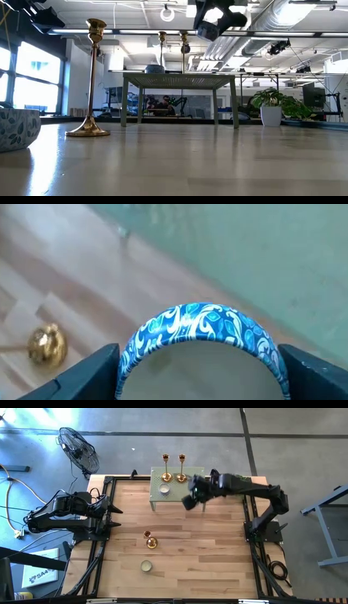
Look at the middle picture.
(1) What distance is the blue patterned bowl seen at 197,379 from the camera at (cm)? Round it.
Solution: 10 cm
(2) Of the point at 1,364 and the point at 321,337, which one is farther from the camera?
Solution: the point at 1,364
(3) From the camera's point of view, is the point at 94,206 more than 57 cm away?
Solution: no
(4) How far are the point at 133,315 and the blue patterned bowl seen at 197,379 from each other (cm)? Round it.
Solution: 30 cm
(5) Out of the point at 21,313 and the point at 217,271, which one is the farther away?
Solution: the point at 21,313
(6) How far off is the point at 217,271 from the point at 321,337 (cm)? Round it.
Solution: 9 cm
